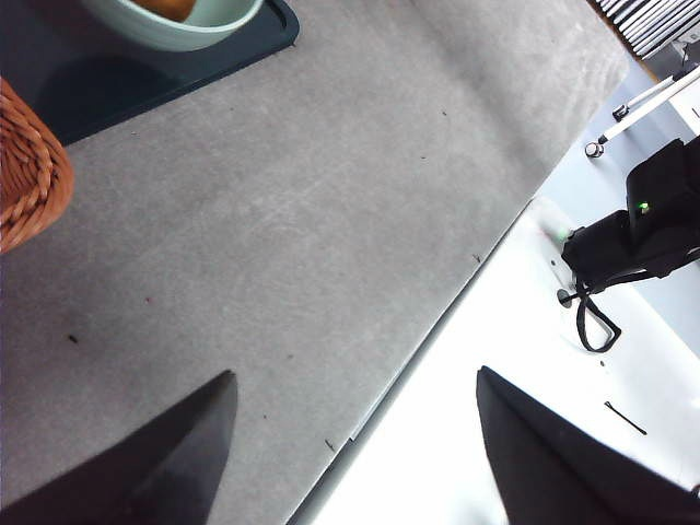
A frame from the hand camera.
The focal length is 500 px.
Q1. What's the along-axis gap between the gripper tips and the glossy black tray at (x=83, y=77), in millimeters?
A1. 234mm

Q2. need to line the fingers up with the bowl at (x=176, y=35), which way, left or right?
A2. left

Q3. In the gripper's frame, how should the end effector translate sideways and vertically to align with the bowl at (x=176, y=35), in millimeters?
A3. 101mm left, 92mm up

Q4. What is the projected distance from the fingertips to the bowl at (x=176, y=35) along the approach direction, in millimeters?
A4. 197mm

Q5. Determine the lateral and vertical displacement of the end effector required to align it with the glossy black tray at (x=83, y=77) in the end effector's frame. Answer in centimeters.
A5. 17.6cm left, 7.1cm up

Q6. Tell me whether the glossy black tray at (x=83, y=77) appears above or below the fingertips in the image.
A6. above

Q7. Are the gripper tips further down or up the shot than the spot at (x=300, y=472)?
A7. up

